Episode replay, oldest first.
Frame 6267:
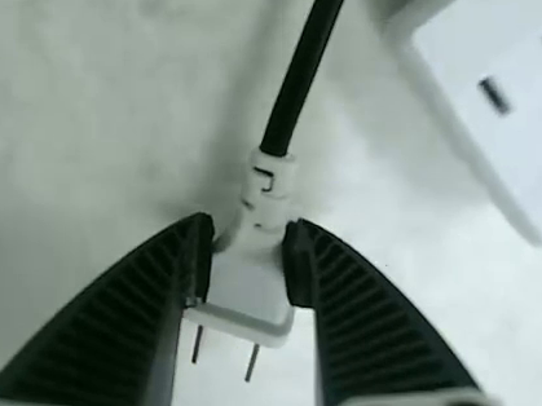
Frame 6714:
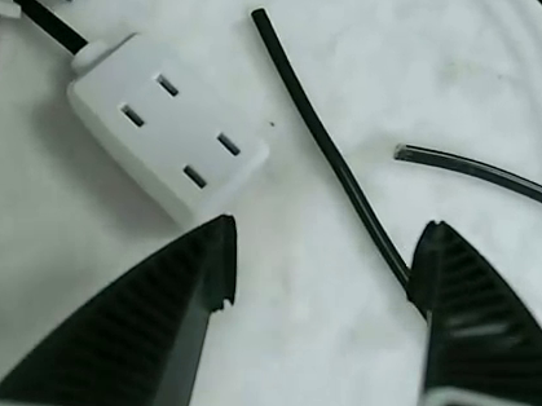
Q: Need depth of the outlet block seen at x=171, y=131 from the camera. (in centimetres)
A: 15.6
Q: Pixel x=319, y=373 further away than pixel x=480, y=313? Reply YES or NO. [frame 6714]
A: YES
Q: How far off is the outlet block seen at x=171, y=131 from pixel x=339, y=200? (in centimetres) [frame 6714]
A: 5.5
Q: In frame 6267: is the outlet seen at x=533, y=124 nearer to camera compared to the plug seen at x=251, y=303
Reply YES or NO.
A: YES
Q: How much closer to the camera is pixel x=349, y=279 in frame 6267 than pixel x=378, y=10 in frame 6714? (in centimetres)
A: 7.7
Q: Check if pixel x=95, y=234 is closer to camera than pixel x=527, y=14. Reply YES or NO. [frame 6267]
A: NO
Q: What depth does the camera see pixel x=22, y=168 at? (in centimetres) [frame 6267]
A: 13.0
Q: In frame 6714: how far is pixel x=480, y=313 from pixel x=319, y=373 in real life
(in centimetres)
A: 7.5
